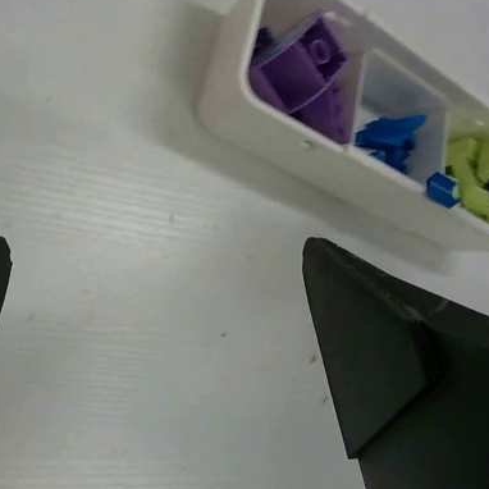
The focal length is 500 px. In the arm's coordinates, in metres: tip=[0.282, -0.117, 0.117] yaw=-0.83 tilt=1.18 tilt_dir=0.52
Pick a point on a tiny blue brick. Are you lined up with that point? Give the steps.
Tiny blue brick: at (442, 186)
Spot straight below the gripper: (61, 276)
Offset right in the picture ≈ 0.210 m
Offset up in the picture ≈ 0.055 m
Picture right, in the arm's axes = (cos(yaw), sin(yaw)) = (cos(-0.83), sin(-0.83)) = (0.675, -0.738)
Picture up, in the arm's axes = (-sin(yaw), cos(yaw)) = (0.738, 0.675)
Move = offset right × picture right + offset up × picture up = 0.210 × (0.675, -0.738) + 0.055 × (0.738, 0.675) = (0.182, -0.118) m
Goal = tip + move = (0.282, -0.117) + (0.182, -0.118) = (0.464, -0.235) m
Length of the move = √(0.182² + (-0.118)²) = 0.217 m
Lined up (within 0.02 m)? 0.217 ≥ 0.02, so no
